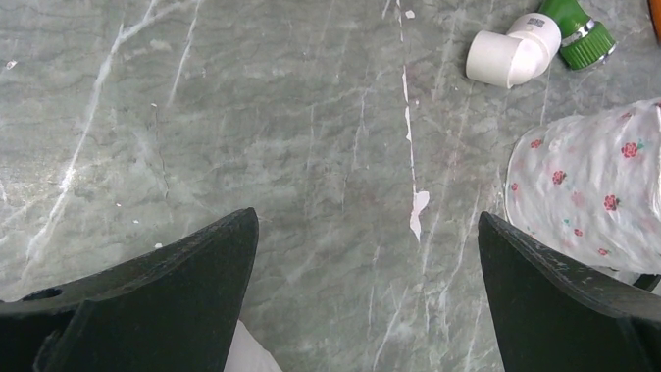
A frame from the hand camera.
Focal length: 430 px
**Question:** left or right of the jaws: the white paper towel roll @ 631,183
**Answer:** right

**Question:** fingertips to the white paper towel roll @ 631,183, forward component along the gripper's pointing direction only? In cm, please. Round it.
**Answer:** roughly 6 centimeters

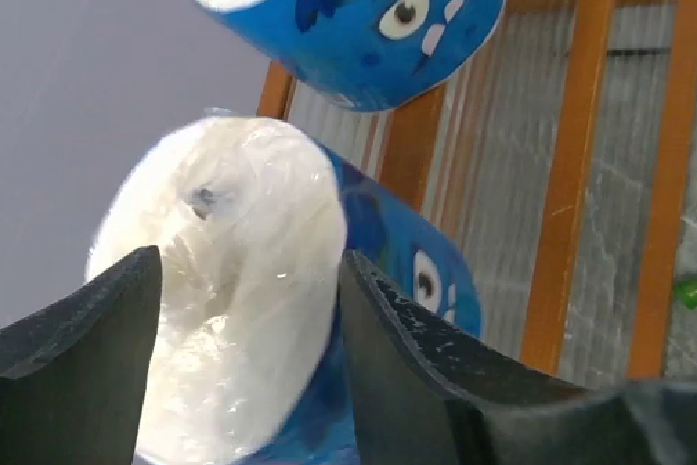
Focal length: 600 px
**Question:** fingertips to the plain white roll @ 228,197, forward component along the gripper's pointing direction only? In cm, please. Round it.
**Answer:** roughly 3 centimeters

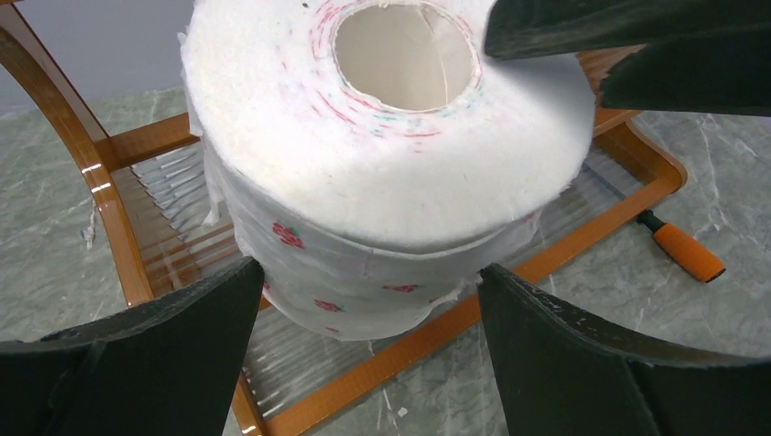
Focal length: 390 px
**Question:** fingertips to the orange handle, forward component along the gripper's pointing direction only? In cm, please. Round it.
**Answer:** roughly 14 centimeters

